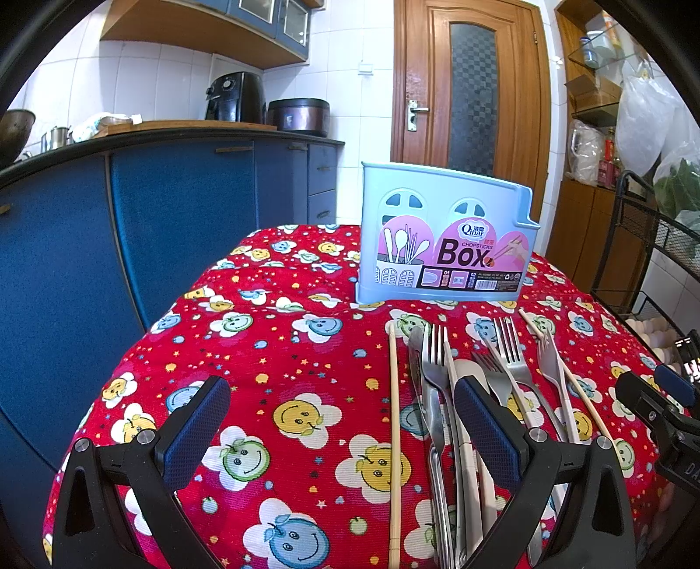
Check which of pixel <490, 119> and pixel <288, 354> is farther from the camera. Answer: Pixel <490, 119>.
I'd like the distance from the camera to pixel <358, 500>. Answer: About 10.5 cm.
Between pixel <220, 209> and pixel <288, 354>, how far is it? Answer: About 58.3 cm.
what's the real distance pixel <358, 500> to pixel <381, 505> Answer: About 1.1 cm.
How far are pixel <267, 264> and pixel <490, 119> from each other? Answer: About 139.2 cm.
